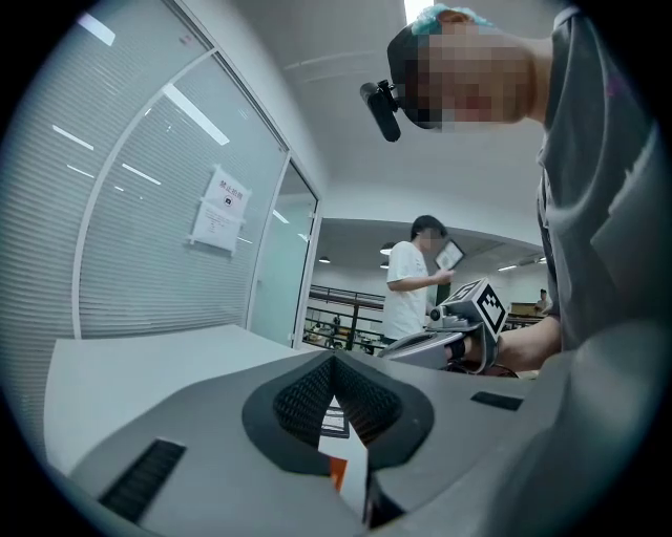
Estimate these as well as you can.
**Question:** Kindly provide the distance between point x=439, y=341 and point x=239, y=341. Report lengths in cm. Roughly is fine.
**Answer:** about 93 cm

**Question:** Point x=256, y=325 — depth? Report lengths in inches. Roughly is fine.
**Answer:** about 53 in

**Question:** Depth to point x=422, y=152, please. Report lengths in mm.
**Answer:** about 2098 mm

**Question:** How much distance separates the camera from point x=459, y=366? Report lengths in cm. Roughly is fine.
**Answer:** about 14 cm

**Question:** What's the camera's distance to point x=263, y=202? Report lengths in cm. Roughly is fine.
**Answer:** about 117 cm

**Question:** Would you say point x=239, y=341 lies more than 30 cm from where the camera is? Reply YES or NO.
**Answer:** YES

